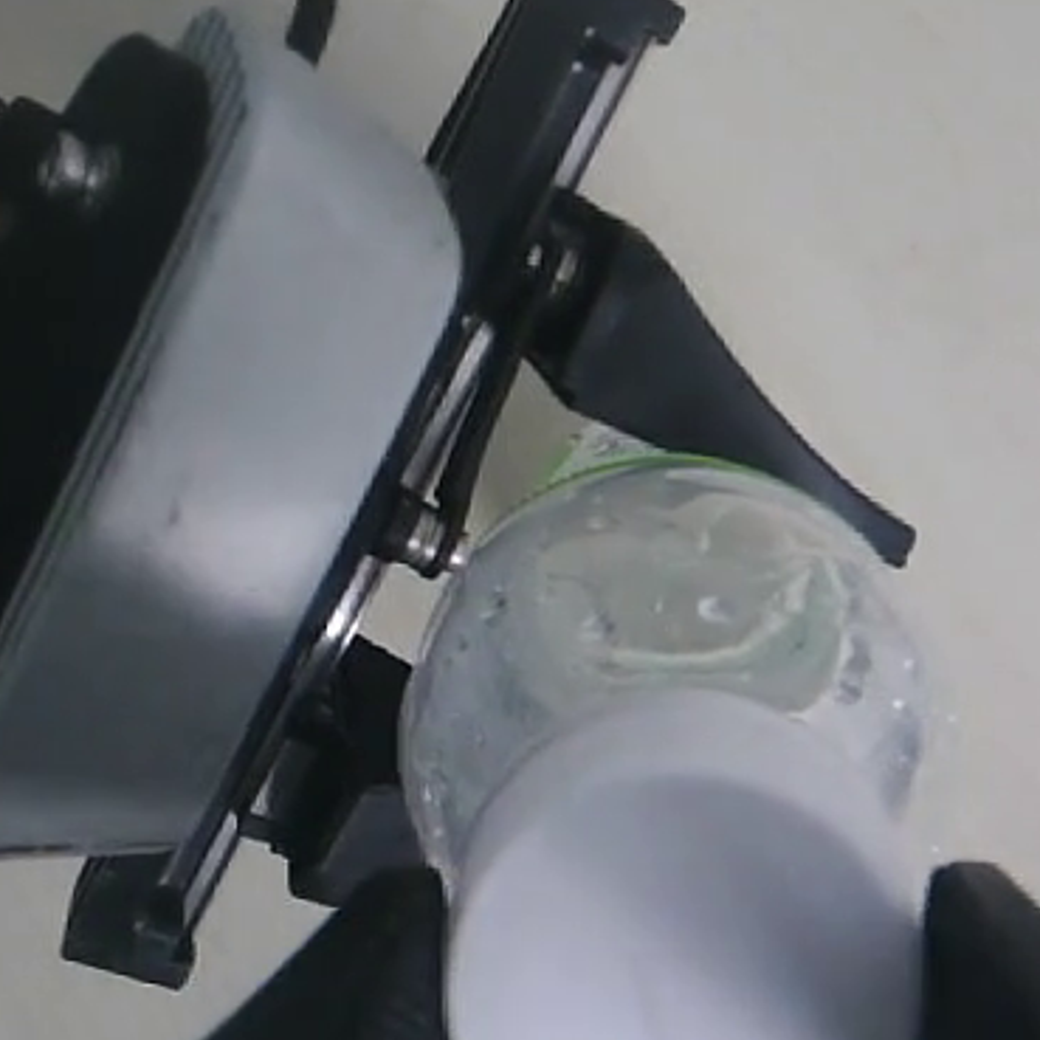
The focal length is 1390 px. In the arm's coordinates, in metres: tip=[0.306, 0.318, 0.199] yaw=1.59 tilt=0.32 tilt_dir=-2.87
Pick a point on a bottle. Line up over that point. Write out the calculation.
Bottle: pixel (669, 720)
Where the gripper would land: (693, 972)
Gap right in the picture ≈ -0.003 m
Gap up in the picture ≈ 0.023 m
Picture right, in the arm's axes = (cos(yaw), sin(yaw)) = (cos(1.59), sin(1.59)) = (-0.019, 1.000)
Picture up, in the arm's axes = (-sin(yaw), cos(yaw)) = (-1.000, -0.019)
Move = gap right × picture right + gap up × picture up = -0.003 × (-0.019, 1.000) + 0.023 × (-1.000, -0.019) = (-0.023, -0.003) m
New position = tip + move = (0.306, 0.318) + (-0.023, -0.003) = (0.283, 0.315) m
Distance to move = √((-0.023)² + (-0.003)²) = 0.023 m
Lined up to begin with (within 0.02 m)? 0.023 ≥ 0.02, so no
